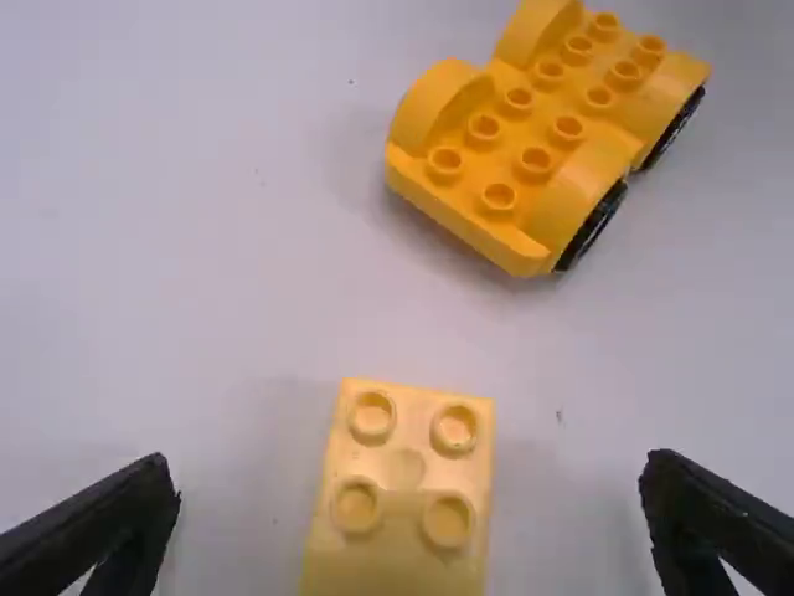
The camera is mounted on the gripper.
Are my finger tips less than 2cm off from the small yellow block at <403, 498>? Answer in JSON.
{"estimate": true}
